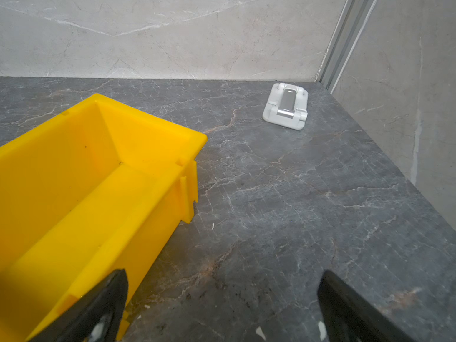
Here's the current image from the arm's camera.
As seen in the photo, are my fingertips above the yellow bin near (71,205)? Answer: No.
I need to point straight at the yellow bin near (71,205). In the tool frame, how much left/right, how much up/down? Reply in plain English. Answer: Move the gripper 0.155 m left and 0.030 m down.
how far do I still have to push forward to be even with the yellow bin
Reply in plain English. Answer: Roughly 0.092 m ahead of the tips.
